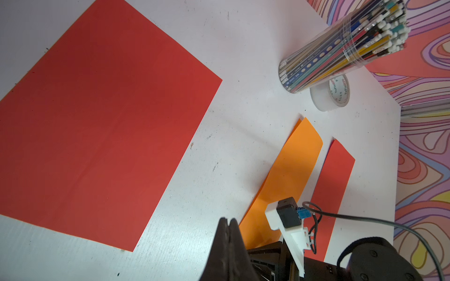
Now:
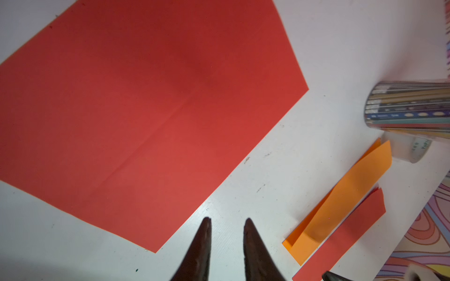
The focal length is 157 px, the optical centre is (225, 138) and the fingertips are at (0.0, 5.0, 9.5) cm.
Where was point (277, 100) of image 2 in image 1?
[198, 94]
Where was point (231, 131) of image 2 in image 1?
[168, 126]
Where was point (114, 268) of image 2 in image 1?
[95, 276]
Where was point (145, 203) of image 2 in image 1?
[110, 204]
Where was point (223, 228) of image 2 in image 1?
[193, 212]
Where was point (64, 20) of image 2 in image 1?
[20, 85]
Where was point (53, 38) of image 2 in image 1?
[15, 97]
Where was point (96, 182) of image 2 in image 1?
[62, 194]
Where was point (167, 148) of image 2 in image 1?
[117, 152]
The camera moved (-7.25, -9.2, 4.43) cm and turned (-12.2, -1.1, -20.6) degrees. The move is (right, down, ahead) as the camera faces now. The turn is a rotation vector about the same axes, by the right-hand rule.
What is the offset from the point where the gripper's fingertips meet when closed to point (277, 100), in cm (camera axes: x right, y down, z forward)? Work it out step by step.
Same point in image 1: (198, 94)
Lens distortion: small
Corrected for the turn = (198, 94) rotated by (12.2, 1.1, 20.6) degrees = (224, 49)
Parallax in x = 224 - 277 = -53 px
Pixels from centre = 224 - 225 = -1 px
Depth = (focal length · move right - pixels from centre · move ahead) / parallax = (157 · (-7.25) - (-1) · 4.43) / (-53) = (-1138.25 - (-4.43)) / (-53) = -1133.82 / (-53) = 21.4 cm
Right of the camera ≈ 7.1 cm
Down from the camera ≈ -4.9 cm
Offset = (right, down, depth) - fingertips = (7.1, -4.9, 21.4) - (0.0, 5.0, 9.5) = (7.1, -9.9, 11.9) cm
If I closed now, would that point be between the fingertips? no
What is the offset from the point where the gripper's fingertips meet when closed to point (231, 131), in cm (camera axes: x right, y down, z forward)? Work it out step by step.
Same point in image 1: (168, 126)
Lens distortion: small
Corrected for the turn = (168, 126) rotated by (12.2, 1.1, 20.6) degrees = (183, 72)
Parallax in y = 72 - 131 = -59 px
Pixels from centre = 72 - 138 = -66 px
Depth = (focal length · move down - pixels from centre · move ahead) / parallax = (157 · (-9.2) - (-66) · 4.43) / (-59) = (-1444.4 - (-292.38)) / (-59) = -1152.02 / (-59) = 19.5 cm
Right of the camera = (x - centre x) · depth / focal length = (231 - 225) · 19.5 / 157 = 0.7 cm
Down from the camera = (y - centre y) · depth / focal length = (131 - 138) · 19.5 / 157 = -0.9 cm
Offset = (right, down, depth) - fingertips = (0.7, -0.9, 19.5) - (0.0, 5.0, 9.5) = (0.7, -5.9, 10.0) cm
If I closed now, would that point be between the fingertips? no
